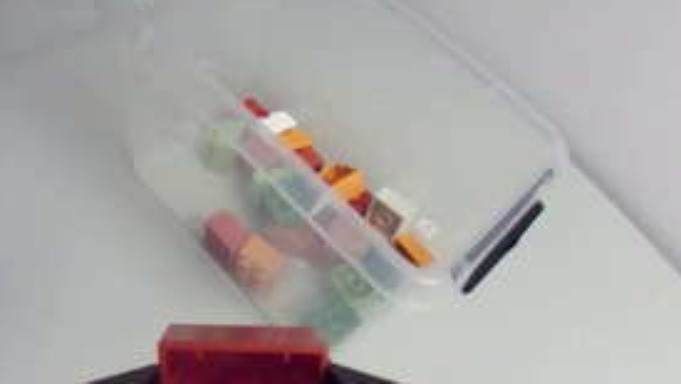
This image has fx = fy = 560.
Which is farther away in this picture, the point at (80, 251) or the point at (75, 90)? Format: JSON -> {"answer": "point at (75, 90)"}
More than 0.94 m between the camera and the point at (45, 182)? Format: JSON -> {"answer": false}
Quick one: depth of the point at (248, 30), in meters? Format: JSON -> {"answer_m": 0.463}
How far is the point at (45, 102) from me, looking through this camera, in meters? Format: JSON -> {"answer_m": 0.467}
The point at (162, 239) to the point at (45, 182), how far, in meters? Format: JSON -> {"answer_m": 0.112}
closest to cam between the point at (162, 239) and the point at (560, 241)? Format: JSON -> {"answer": "point at (162, 239)"}
